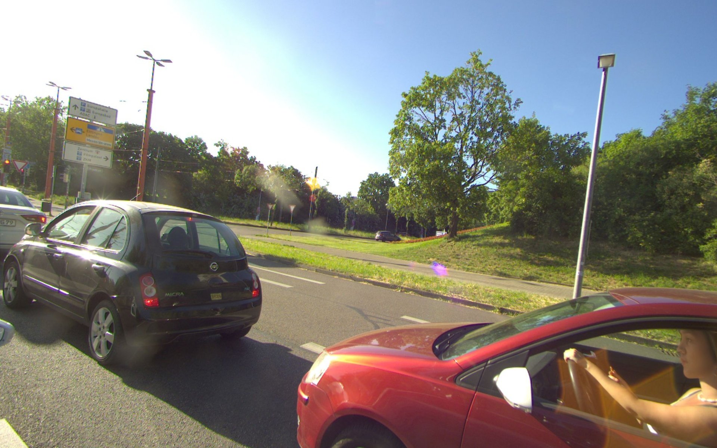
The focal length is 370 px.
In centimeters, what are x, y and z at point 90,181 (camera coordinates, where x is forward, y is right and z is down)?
(6100, -4462, -843)

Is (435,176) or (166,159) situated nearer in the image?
(435,176)

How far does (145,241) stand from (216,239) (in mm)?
733

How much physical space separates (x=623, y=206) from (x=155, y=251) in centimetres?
2051

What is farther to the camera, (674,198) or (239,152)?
(239,152)

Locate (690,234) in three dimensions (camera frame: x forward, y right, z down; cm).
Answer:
(1592, 1428, 3)

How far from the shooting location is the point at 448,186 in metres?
19.7

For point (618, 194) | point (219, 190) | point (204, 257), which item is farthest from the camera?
point (219, 190)

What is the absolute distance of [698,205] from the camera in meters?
16.1

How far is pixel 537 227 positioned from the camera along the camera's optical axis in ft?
69.2

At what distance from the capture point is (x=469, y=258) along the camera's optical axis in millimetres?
19908

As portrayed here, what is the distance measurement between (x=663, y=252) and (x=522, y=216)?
719cm

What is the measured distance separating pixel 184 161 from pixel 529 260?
62.1 m

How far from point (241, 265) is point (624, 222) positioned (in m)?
19.8

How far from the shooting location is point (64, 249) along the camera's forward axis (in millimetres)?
4125

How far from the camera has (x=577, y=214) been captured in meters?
19.6

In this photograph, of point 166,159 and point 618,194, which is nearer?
point 618,194

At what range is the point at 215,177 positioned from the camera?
7251 centimetres

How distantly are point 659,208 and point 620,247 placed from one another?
3.17 meters

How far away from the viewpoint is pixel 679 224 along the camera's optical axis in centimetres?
1634

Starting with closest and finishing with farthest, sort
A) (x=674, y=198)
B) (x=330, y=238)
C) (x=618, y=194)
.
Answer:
1. (x=674, y=198)
2. (x=618, y=194)
3. (x=330, y=238)

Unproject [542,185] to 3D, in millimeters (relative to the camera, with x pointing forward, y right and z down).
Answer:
(19718, 9752, -2499)

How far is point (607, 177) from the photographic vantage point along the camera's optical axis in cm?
1884
